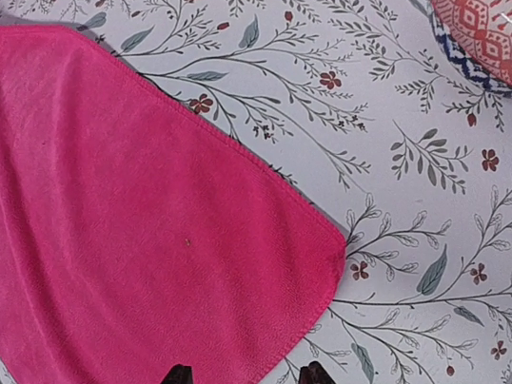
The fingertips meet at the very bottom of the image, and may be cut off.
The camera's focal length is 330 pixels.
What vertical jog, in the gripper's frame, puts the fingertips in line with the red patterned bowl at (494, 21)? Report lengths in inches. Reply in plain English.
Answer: You'd move 5.9 inches up.
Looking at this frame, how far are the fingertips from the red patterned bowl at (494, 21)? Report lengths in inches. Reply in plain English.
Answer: I estimate 11.5 inches.
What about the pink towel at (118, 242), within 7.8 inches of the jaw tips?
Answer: Yep.
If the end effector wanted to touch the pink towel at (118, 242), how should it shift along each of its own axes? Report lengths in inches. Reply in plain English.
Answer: It's 3.4 inches left, 0.9 inches down and 4.9 inches forward in the gripper's frame.
